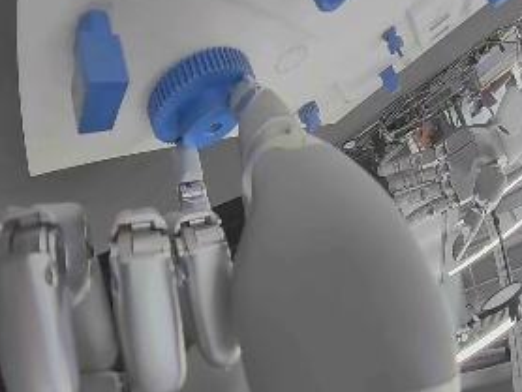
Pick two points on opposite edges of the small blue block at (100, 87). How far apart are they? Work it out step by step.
Physical size ~ 3.1 cm
Edges: (100, 10), (100, 132)
Size in pixels = 132 - 10 = 122 px
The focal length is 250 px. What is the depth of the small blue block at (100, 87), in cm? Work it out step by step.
Depth = focal length * physical size / size in pixels = 250 * 3.1 / 122 = 6.4 cm
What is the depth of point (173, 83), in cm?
10.6
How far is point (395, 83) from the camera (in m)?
0.27
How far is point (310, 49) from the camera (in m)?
0.15
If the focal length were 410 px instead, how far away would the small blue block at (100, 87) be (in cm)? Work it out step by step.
Depth = focal length * physical size / size in pixels = 410 * 3.1 / 122 = 10.4 cm
